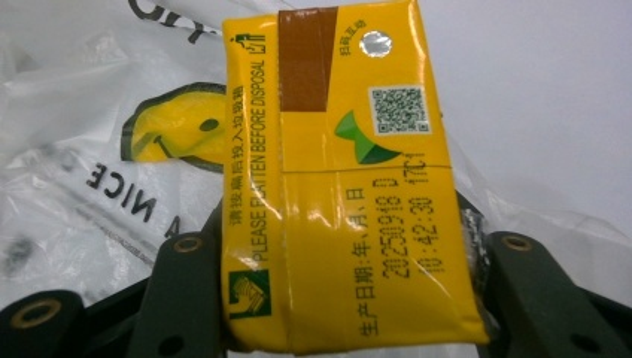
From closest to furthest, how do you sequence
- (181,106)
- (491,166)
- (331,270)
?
(331,270) → (491,166) → (181,106)

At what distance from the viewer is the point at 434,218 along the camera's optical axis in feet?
0.22

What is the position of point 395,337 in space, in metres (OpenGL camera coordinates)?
(0.015, -0.030, -0.061)

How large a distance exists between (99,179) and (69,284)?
5.9 cm

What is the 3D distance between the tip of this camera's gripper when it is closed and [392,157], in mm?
45

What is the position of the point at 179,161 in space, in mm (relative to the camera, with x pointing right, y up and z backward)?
(-81, 10, -192)

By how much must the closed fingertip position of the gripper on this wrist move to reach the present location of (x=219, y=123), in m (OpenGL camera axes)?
(-0.067, 0.040, -0.085)

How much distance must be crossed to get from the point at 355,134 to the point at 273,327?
0.141ft

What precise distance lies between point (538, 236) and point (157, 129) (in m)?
0.22

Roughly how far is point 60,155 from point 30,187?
2.3 cm

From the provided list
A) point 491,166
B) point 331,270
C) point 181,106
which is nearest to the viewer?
point 331,270

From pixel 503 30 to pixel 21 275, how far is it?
32.1 centimetres

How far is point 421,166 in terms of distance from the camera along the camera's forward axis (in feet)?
0.23

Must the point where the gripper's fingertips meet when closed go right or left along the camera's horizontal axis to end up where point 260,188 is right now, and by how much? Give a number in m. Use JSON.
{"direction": "left", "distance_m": 0.021}

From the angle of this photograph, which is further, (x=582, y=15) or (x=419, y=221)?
(x=582, y=15)

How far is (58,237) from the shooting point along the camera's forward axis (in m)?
0.18

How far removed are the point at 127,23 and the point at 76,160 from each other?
9.5 centimetres

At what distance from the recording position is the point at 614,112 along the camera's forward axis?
18.7cm

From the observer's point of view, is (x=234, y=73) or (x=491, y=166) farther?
(x=491, y=166)

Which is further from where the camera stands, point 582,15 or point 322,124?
point 582,15

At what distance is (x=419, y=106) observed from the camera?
0.07 metres

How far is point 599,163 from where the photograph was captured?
0.18 m

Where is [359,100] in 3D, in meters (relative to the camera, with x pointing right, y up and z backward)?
(0.010, 0.018, -0.073)

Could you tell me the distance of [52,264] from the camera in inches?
7.01

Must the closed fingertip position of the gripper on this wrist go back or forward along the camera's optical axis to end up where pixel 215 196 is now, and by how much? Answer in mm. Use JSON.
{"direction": "forward", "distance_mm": 73}

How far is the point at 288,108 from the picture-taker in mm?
74

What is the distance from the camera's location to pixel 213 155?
192mm
